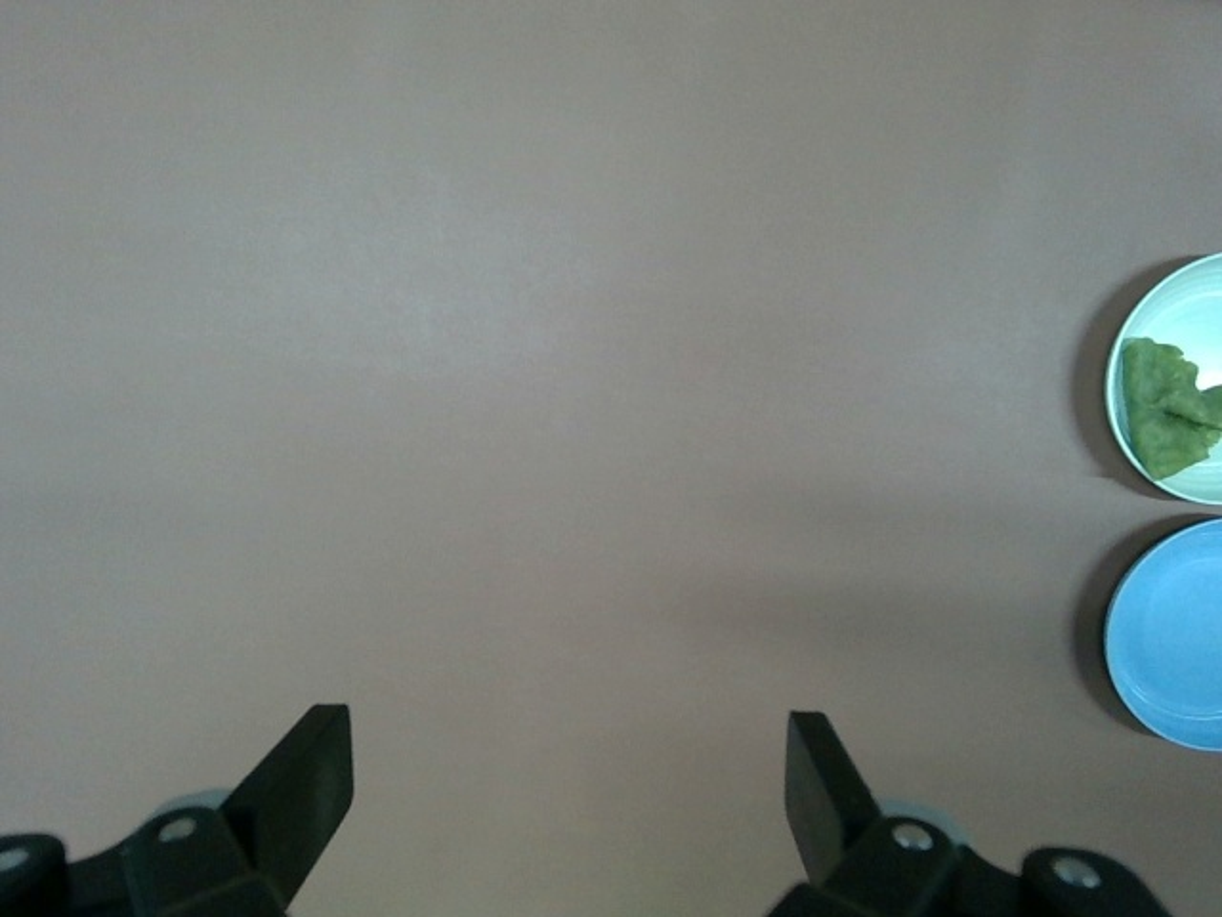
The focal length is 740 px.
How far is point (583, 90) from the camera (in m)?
0.59
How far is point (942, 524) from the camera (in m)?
0.62
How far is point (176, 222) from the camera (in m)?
0.60
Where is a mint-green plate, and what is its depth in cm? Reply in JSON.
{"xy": [1177, 314], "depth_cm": 59.0}
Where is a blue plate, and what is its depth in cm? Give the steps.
Position in the image: (1165, 616)
Opposite edges: (1163, 541), (1163, 736)
Apparent span = 736 - 541 = 195 px
Actual span ≈ 16.6 cm
Depth = focal length * actual span / apparent span = 740 * 16.6 / 195 = 63.0 cm
